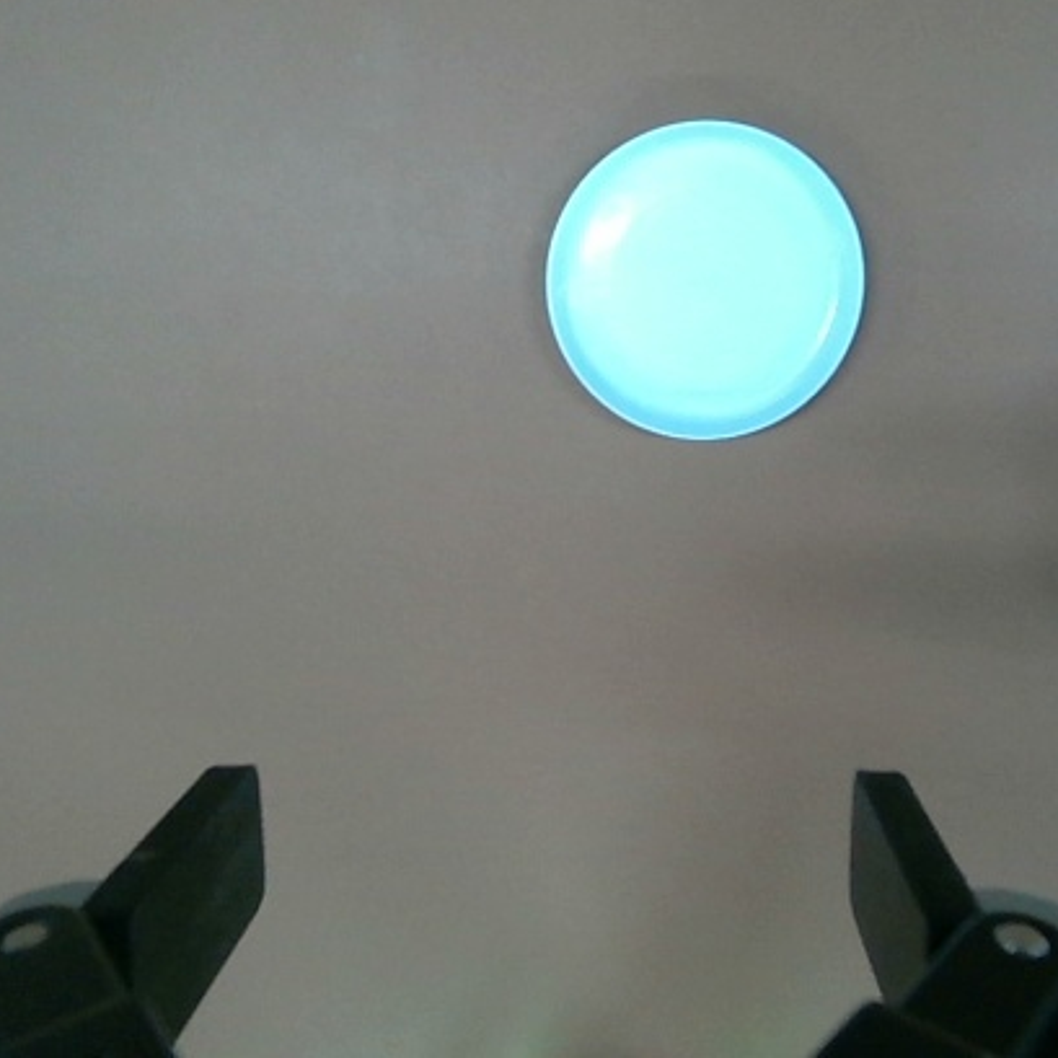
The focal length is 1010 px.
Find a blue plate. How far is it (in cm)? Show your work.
Pixel: (707, 280)
Endpoints: (706, 120), (706, 441)
Apparent span = 441 - 120 = 321 px
Real span: about 18.8 cm
Distance = focal length * real span / apparent span = 1010 * 18.8 / 321 = 59.2 cm
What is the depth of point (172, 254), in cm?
63.1
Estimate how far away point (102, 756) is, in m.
0.689
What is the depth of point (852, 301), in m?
0.586
